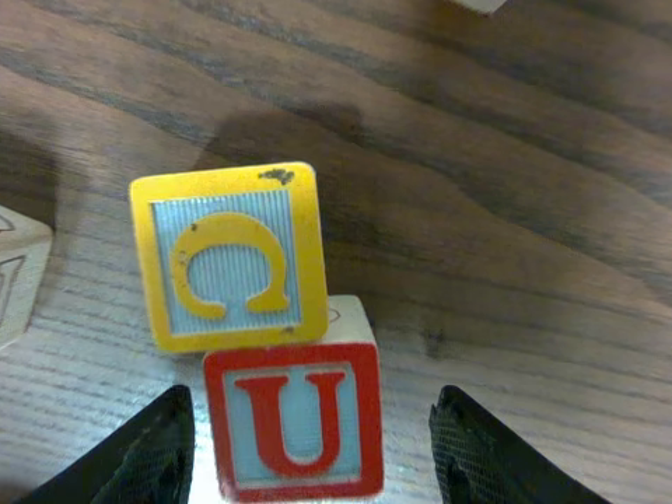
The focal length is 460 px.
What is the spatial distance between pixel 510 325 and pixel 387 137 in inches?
2.06

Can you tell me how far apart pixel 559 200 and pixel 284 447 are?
0.258 feet

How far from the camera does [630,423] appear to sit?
0.115 metres

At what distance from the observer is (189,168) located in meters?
0.099

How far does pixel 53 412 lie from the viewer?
10.7 centimetres

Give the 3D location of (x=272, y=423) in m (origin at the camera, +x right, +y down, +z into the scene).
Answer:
(-0.011, 0.029, 0.076)

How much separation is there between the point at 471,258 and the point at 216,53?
0.072 m

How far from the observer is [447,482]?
8.5cm

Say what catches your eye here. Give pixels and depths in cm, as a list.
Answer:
- yellow-faced cube [231, 255]: 7.1 cm

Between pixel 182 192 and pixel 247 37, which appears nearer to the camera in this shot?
pixel 182 192

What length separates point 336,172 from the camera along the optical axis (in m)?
0.101

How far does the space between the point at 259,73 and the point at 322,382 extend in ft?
0.213

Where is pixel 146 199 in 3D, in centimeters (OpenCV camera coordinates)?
(-3.0, -0.8, 6.9)

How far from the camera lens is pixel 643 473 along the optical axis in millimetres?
117

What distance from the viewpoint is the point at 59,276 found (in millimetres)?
101

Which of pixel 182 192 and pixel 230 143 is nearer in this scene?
pixel 182 192

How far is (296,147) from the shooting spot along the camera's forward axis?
9.9 centimetres

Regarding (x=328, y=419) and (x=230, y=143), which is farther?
(x=230, y=143)
